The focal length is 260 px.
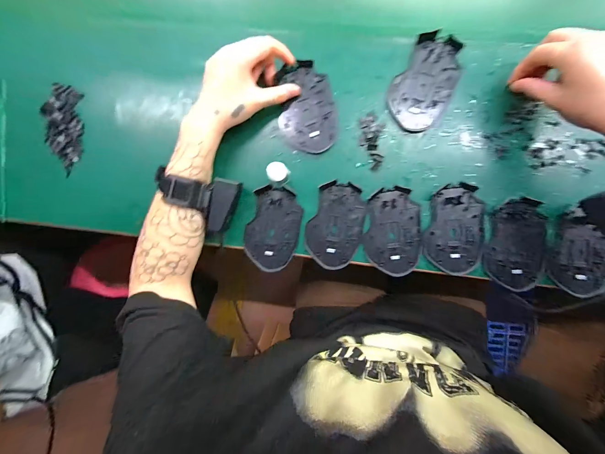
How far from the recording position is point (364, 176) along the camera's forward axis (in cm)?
34.6

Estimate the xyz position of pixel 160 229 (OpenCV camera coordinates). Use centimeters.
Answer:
(-16.9, 0.2, 30.7)

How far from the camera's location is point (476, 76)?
1.082 ft

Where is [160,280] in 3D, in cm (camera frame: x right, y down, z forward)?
(-17.2, 6.5, 31.2)

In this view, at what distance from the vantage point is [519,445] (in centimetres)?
20.1

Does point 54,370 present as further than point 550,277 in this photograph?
Yes

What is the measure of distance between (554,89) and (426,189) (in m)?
0.158

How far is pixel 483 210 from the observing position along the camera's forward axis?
33.5cm

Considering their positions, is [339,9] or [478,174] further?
[339,9]

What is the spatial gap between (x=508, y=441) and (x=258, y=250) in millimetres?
308

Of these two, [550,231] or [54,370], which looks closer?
[550,231]

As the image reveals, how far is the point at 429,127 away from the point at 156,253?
0.379m

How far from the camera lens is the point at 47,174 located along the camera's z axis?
0.466 metres

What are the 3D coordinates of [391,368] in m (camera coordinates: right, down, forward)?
(0.103, 0.163, 0.297)

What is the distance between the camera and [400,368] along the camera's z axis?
11.67 inches

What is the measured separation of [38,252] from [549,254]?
979 mm

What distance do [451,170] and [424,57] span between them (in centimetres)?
14.9

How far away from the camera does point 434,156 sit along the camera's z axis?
13.37 inches

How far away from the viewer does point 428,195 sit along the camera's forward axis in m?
0.342

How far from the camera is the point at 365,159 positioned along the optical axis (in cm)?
34.5

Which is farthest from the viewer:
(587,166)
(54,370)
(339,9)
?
(339,9)

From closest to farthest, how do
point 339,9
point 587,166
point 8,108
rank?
point 587,166
point 8,108
point 339,9

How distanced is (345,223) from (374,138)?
11.8 centimetres
